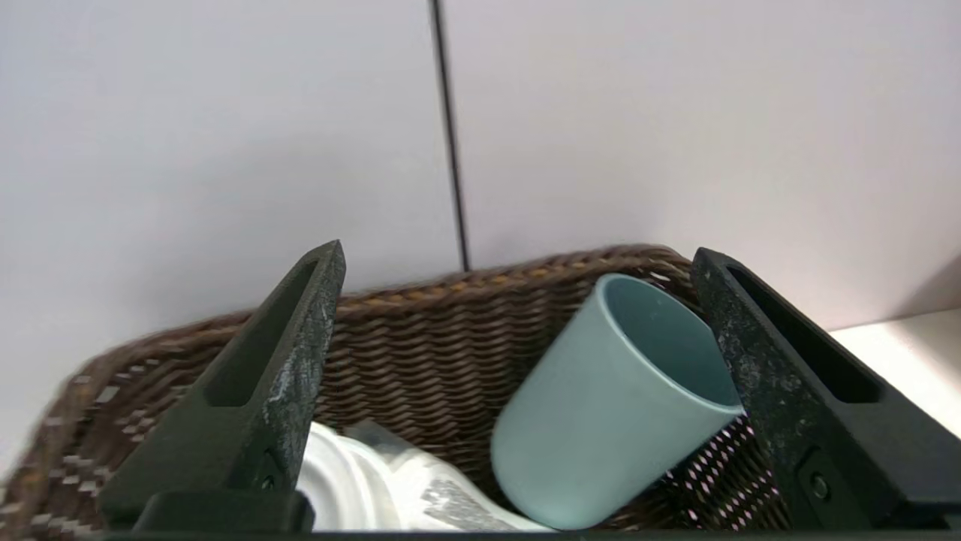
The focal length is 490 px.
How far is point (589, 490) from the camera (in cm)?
20.0
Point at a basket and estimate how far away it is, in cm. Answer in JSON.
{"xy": [438, 346], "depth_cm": 24.9}
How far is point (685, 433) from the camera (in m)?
0.177
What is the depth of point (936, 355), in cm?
31.6
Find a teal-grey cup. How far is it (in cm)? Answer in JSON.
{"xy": [625, 399], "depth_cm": 18.0}
